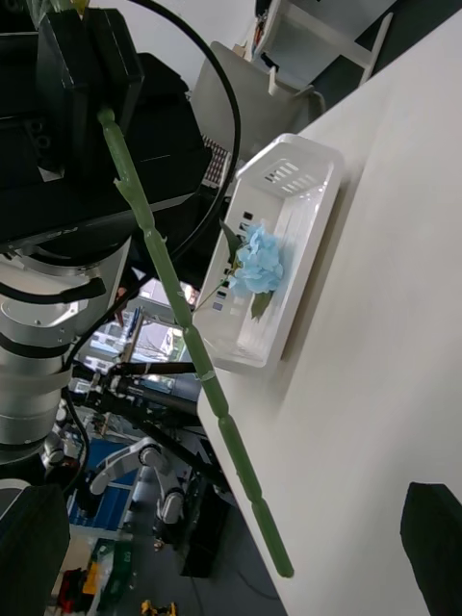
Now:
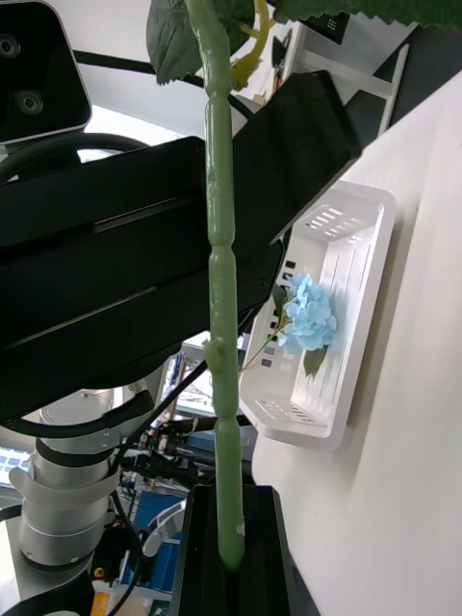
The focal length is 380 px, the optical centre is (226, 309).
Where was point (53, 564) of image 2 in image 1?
[8, 443]
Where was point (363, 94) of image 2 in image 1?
[343, 60]
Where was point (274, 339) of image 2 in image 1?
[226, 284]
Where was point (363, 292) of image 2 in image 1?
[306, 241]
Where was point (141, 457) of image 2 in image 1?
[92, 394]
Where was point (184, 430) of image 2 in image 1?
[136, 372]
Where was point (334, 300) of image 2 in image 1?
[283, 251]
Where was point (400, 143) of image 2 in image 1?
[358, 109]
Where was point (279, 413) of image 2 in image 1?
[224, 348]
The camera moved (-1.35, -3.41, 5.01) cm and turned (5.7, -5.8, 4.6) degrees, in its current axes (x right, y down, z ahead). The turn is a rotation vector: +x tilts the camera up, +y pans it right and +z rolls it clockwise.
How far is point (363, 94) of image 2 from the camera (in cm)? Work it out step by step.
In image 1: (343, 60)
Lens distortion: small
Without the rotation = (343, 60) rotated by (-5.7, 5.8, -4.6) degrees = (359, 94)
Shift in x = 359 - 363 = -4 px, too small to triangulate
Depth ≈ 286.3 cm
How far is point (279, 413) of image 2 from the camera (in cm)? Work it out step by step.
In image 1: (224, 348)
Lens distortion: small
Without the rotation = (224, 348) rotated by (-5.7, 5.8, -4.6) degrees = (268, 385)
Shift in y = 385 - 413 = -28 px
Pixels from centre = 385 - 309 = 76 px
Depth = (focal length × move down - pixels from centre × move ahead) / shift = (380 × (-3.41) - 76 × 5.01) / (-28) = (-1295.8 - 380.76) / (-28) = -1676.56 / (-28) = 59.9 cm
